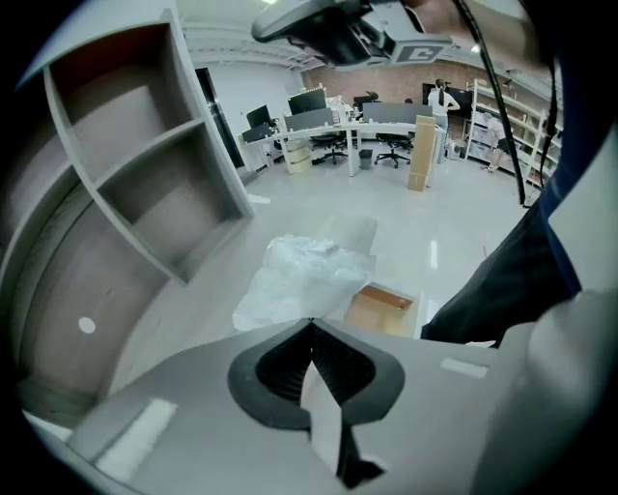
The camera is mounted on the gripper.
Estimate the distance between the camera and the spot at pixel (271, 189).

The range from the camera to the spot at pixel (271, 189) is 2.31 m.

closer to camera: the spot at pixel (348, 174) or the drawer @ (383, 310)?

Of the drawer @ (383, 310) and the spot at pixel (348, 174), the one nearer the lens is the drawer @ (383, 310).

Distance, the drawer @ (383, 310) to the spot at pixel (289, 177)?

The estimated distance from the spot at pixel (289, 177) to the drawer @ (383, 310) is 2.72 m.

Length of the straight line joining the spot at pixel (348, 174) and the spot at pixel (386, 227)?

The straight-line distance between the spot at pixel (348, 174) and the spot at pixel (386, 227) is 1.34 m.

Give me the range from the camera to the spot at pixel (289, 177).

Judging by eye, the spot at pixel (289, 177) is 2.54 m from the camera.

